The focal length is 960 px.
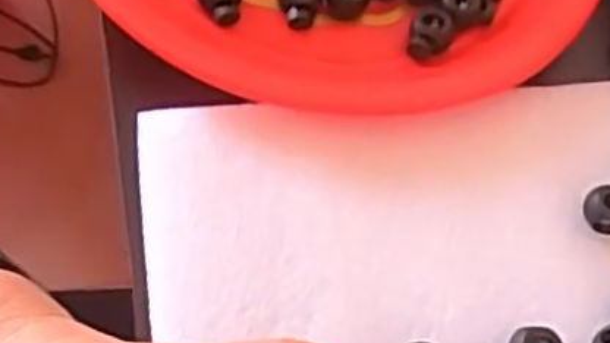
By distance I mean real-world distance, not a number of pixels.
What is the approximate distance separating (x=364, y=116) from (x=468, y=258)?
0.06 m

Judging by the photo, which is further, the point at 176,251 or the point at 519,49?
the point at 519,49

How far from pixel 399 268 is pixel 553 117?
88 millimetres

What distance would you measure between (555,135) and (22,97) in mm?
922

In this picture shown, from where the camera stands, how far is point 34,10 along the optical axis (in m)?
1.14

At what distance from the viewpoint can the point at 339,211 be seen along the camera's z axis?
332 mm

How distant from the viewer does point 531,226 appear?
33.9cm

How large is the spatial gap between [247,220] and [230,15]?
0.08 m

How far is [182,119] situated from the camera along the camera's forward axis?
1.108 feet

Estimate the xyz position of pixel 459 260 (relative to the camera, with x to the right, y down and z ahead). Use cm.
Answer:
(5.4, 3.1, 33.0)

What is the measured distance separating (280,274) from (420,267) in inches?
1.89

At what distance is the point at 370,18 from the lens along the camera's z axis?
38.0 cm

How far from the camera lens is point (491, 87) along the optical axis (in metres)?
0.35

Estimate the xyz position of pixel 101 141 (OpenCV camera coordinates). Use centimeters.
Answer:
(-24.6, -3.7, 116.7)

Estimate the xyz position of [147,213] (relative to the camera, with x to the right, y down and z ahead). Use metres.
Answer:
(-0.053, 0.014, 0.324)

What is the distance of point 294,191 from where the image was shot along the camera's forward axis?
0.33 meters

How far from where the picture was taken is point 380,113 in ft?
1.12

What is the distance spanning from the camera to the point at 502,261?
1.086ft

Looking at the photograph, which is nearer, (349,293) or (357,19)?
(349,293)

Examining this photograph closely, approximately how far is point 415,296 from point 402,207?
0.106 ft
